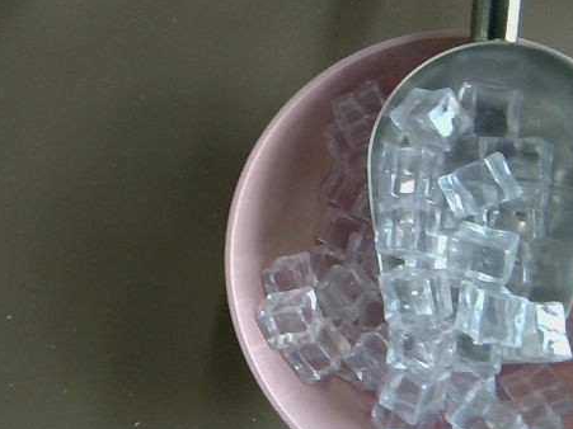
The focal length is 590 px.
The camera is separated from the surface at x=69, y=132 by 34.8 centimeters.
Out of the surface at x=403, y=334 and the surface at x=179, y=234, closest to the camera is the surface at x=403, y=334.
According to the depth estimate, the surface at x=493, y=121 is 25.8 centimeters from the camera.
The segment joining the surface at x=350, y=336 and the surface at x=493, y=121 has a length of 12.2 centimeters.
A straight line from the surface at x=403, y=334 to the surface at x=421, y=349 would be 1.1 centimeters long.
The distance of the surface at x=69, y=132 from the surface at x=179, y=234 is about 9.1 centimeters.
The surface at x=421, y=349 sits 26.2 centimeters from the camera.
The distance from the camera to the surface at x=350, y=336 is 29.3 centimeters.
